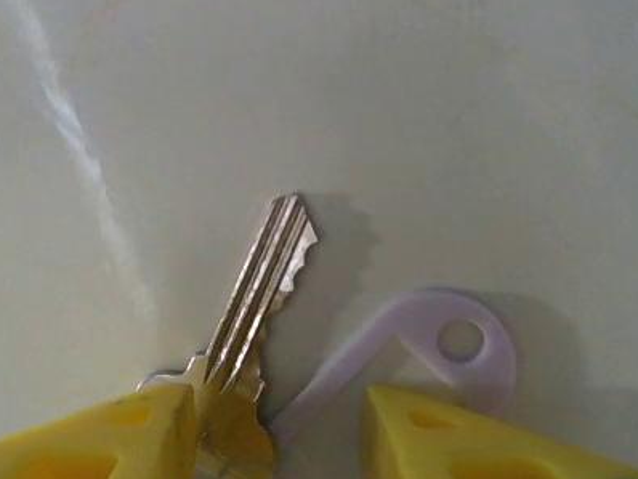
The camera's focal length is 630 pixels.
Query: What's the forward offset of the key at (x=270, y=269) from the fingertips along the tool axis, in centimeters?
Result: The key at (x=270, y=269): 0.9cm.
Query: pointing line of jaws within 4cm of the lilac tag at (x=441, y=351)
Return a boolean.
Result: True
